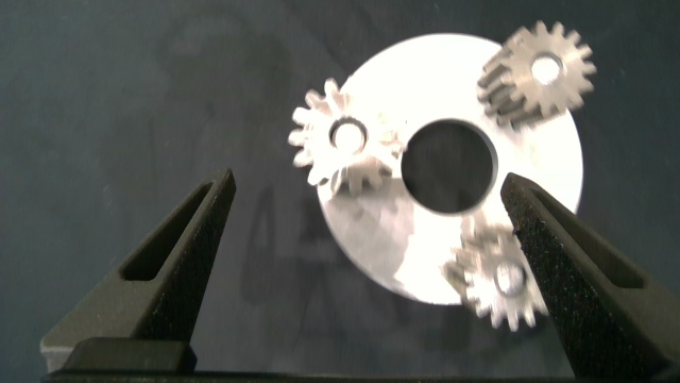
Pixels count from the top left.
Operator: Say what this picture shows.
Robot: A robot gripper's two dark fingers are held over a round, pale metal plate with small toothed gears on it, on a dark surface.
Operator: What depth would a depth sensor at the camera report for the point near (342,138), in cm? Roughly is fine. Digits only.
Robot: 15
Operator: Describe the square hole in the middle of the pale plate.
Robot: The hole in the plate is round, not square.
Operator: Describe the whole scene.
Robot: A pale, shiny disc with a round central opening lies on a dark, smudged surface, with three metallic gears spaced around it. Two dark gripper fingers reach in from the lower left and lower right, and the right one covers part of the disc. The lighting is bright on the metal, and the image is slightly blurry.
Operator: How far from the surface at (227,337) is the point near (342,138), in cm? Roughly is fine. Digits only.
Robot: 12
Operator: does the surface at (343,48) exceed 9 cm in distance from the camera
Answer yes or no.
Robot: yes
Operator: i need the depth for the surface at (275,135)
In cm, please. Roughly is fine. Digits only.
Robot: 19
